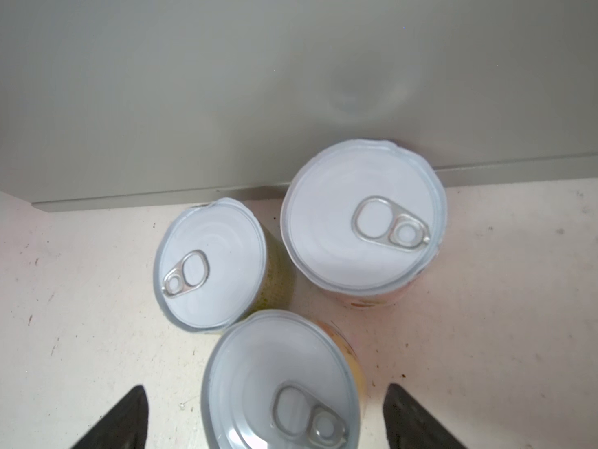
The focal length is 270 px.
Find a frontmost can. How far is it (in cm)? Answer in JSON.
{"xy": [224, 274], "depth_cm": 15.2}
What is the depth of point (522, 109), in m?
0.117
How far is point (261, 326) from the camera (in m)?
0.134
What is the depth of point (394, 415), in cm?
8.8
